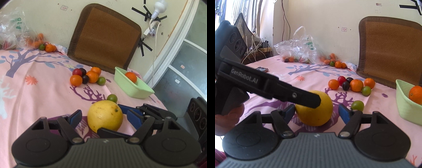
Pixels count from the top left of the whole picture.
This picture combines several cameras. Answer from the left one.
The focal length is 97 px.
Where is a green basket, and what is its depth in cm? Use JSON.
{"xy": [130, 87], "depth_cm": 34.2}
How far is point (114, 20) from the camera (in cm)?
41.0
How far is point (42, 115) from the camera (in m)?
0.13
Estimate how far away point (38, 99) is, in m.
0.14
